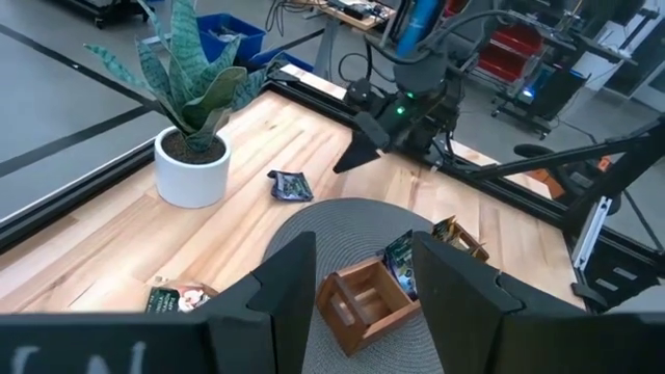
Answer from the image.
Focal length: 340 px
If the dark sachet located at x=289, y=190 is the target, is a leftward correction in the camera view the wrong move?
A) yes
B) no
=> B
Turning the photo 90 degrees so its left edge becomes the bottom, would the dark sachet located at x=289, y=190 be above or below the gripper?
A) below
B) above
=> A
